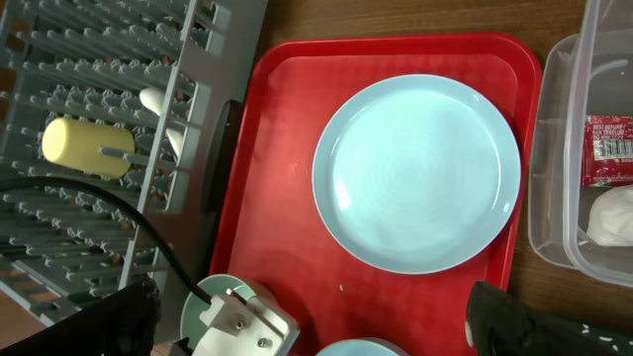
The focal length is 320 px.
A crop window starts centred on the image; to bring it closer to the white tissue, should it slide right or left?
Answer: right
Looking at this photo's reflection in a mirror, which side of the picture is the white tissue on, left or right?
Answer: left
